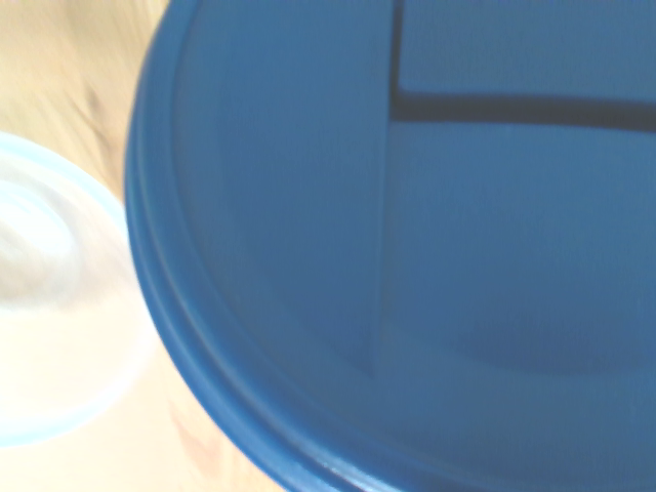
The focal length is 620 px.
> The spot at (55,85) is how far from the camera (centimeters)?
34.3
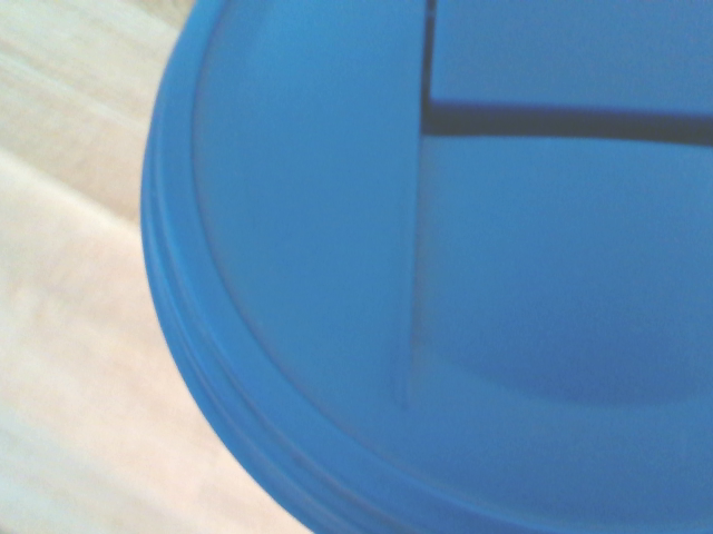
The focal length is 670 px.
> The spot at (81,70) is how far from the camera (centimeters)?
29.7
